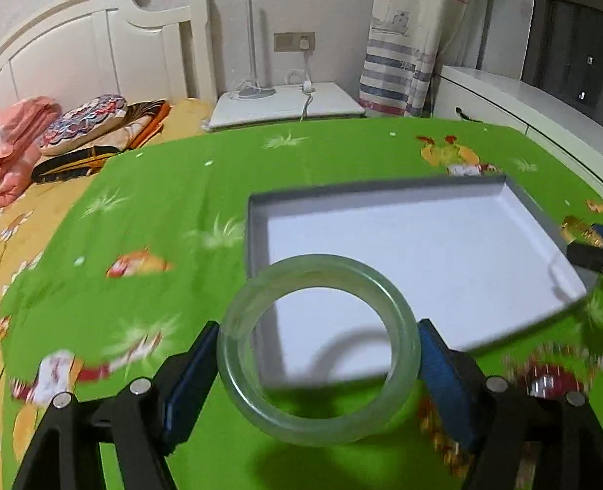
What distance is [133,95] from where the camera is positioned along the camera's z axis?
1067mm

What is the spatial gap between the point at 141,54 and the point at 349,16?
90.1cm

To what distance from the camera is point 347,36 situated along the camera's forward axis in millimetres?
1079

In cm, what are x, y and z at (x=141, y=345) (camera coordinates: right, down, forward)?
(-11.9, 7.3, 19.1)

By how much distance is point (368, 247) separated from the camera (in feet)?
0.824

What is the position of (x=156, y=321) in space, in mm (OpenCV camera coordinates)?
(-111, 57, 206)

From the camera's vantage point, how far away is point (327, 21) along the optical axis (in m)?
1.026

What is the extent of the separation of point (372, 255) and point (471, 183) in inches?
6.19

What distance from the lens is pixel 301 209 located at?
27.7 cm

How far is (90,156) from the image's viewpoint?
73.1 cm

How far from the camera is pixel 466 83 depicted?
640mm

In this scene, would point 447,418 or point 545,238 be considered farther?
point 545,238

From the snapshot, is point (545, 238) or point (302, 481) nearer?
point (302, 481)

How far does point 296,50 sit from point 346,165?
1056mm

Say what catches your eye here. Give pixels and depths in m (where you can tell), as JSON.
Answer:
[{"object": "white floor", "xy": [418, 248], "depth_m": 0.248}, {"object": "pale green jade bangle", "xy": [242, 395]}]

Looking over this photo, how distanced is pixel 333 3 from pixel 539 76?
87.7cm

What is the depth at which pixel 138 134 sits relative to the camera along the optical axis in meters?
0.862

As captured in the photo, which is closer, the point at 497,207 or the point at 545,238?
the point at 545,238
